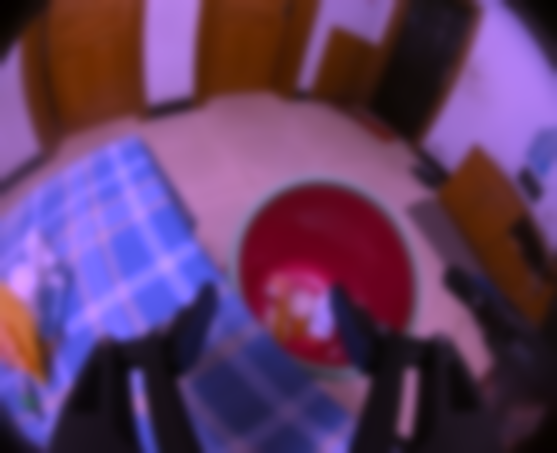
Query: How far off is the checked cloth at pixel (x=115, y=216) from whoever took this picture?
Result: 177mm.
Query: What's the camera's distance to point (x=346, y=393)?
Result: 525mm.
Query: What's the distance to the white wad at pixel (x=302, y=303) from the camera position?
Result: 385mm.
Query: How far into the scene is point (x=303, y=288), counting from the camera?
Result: 452mm.
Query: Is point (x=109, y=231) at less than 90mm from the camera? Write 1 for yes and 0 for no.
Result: 0
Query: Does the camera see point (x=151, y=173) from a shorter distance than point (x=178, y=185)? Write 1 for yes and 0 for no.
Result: 1
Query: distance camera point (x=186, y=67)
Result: 1095mm.
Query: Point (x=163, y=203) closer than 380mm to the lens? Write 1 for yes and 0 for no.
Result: 1
